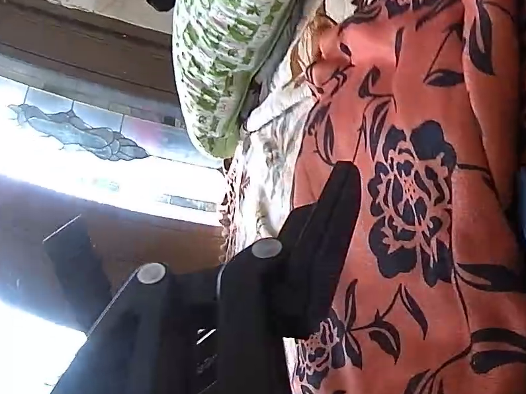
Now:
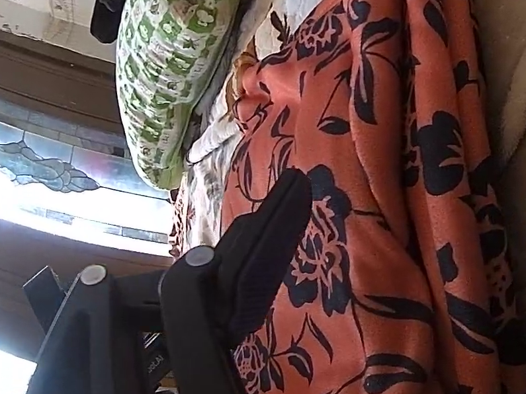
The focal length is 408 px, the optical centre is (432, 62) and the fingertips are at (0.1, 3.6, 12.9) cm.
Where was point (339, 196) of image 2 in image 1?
[451, 154]
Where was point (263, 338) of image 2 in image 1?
[340, 311]
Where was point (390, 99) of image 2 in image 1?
[508, 52]
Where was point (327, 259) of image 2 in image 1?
[431, 224]
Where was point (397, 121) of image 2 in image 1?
[515, 76]
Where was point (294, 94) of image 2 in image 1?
[386, 53]
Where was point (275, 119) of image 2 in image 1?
[361, 80]
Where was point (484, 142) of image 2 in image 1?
out of view
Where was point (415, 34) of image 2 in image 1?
out of view
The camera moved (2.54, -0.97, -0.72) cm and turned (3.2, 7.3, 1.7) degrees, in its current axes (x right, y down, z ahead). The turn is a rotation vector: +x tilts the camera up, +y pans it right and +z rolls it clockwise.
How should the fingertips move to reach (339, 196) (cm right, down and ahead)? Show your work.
Match in image 1: (451, 154)
Lens distortion: too large to triangulate
Depth by eye ~ 13.6 cm
Right of the camera ~ -3.3 cm
Down from the camera ~ 4.7 cm
From the fingertips = (right, down, depth) - fingertips = (-3.3, 4.7, 13.6) - (0.1, 3.6, 12.9) = (-3.4, 1.1, 0.7) cm
Would the fingertips close on that exact spot? maybe
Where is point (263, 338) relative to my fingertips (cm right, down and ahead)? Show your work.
Match in image 1: (340, 311)
Lens distortion: too large to triangulate
Depth by eye ~ 16.4 cm
Right of the camera ~ -8.9 cm
Down from the camera ~ 14.5 cm
From the fingertips = (right, down, depth) - fingertips = (-8.9, 14.5, 16.4) - (0.1, 3.6, 12.9) = (-9.0, 10.9, 3.5) cm
Would the fingertips close on that exact spot? no
